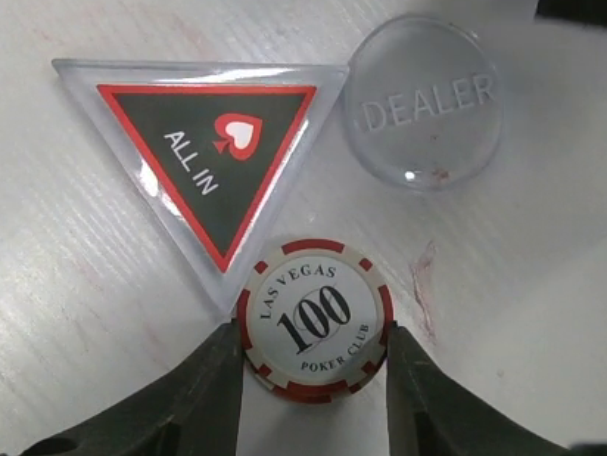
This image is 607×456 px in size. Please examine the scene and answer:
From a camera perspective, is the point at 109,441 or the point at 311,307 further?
the point at 311,307

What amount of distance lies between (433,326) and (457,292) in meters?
0.01

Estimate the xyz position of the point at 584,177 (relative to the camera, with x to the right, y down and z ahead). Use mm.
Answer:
(88, -16, 176)

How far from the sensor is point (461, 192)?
0.547ft

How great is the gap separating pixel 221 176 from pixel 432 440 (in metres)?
0.09

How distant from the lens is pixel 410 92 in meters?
0.16

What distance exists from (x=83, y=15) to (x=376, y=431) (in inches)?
5.22

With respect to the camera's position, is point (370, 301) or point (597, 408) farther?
point (597, 408)

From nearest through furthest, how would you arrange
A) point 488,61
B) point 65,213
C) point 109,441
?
point 109,441
point 65,213
point 488,61

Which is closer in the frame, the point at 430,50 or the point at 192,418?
the point at 192,418

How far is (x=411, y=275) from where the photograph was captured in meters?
0.16

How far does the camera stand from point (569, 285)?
0.17 meters

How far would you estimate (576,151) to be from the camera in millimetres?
175

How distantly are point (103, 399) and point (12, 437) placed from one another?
0.02 meters

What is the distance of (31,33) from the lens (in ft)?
0.48

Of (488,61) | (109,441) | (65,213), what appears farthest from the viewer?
(488,61)

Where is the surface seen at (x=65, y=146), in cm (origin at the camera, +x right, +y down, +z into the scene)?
(-5.8, -1.9, 14.5)

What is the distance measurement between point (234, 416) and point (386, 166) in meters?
0.08

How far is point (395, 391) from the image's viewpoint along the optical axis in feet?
0.33

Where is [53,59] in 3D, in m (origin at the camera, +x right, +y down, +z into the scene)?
(-0.060, -0.040, 0.146)

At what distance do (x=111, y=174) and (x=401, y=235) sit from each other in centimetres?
7.8

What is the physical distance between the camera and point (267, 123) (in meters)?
0.15

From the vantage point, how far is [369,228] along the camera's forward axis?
0.16 m
